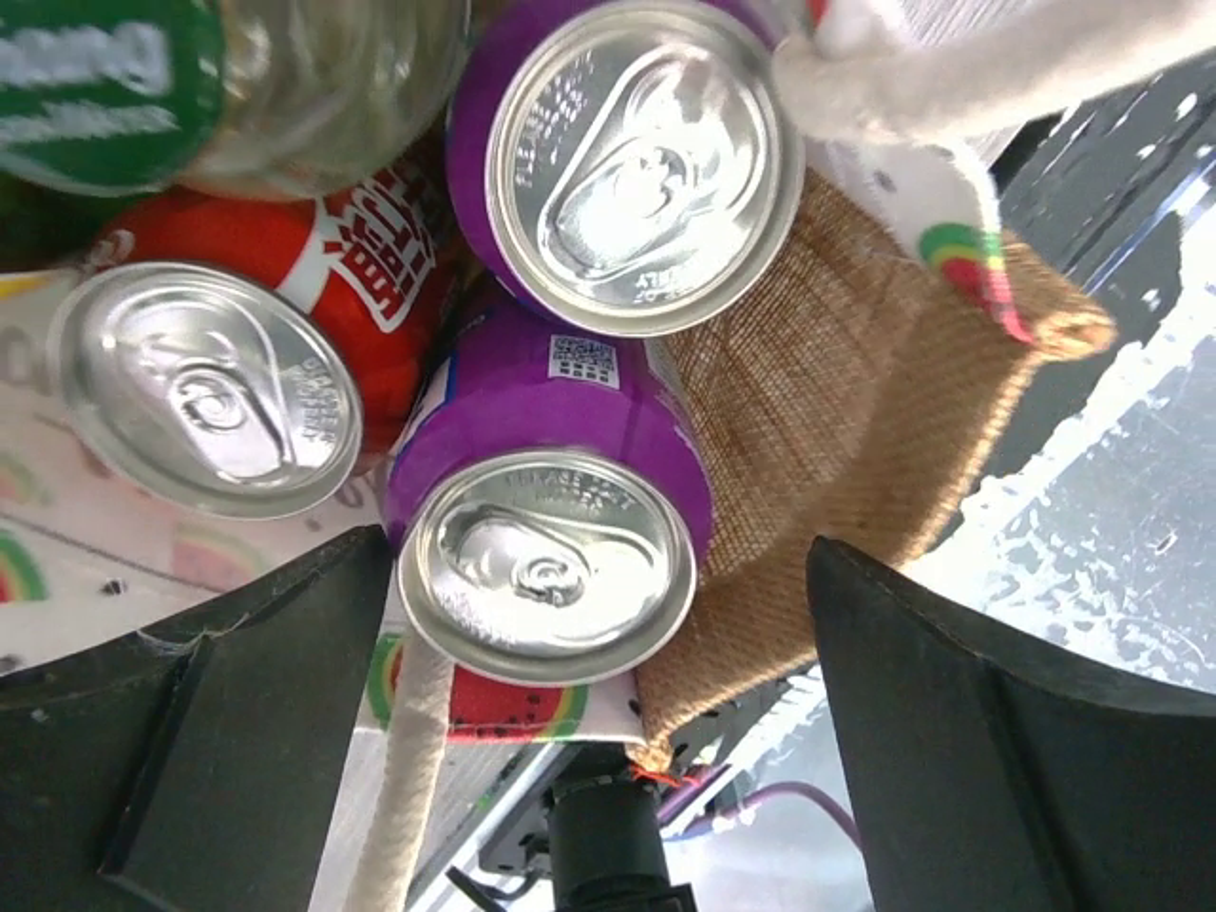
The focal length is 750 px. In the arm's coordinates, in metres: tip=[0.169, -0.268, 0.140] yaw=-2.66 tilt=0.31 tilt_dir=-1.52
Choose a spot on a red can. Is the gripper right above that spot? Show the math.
Red can: at (369, 257)
Going straight down, the gripper lands at: (597, 543)
Gap right in the picture ≈ -0.040 m
Gap up in the picture ≈ 0.051 m
Picture right, in the arm's axes = (cos(yaw), sin(yaw)) = (cos(-2.66), sin(-2.66)) = (-0.886, -0.463)
Picture up, in the arm's axes = (-sin(yaw), cos(yaw)) = (0.463, -0.886)
Move = gap right × picture right + gap up × picture up = -0.040 × (-0.886, -0.463) + 0.051 × (0.463, -0.886) = (0.059, -0.027) m
Target = tip + move = (0.169, -0.268) + (0.059, -0.027) = (0.228, -0.295) m
Distance to move = √(0.059² + (-0.027)²) = 0.065 m
Lined up (within 0.02 m)? 0.065 ≥ 0.02, so no
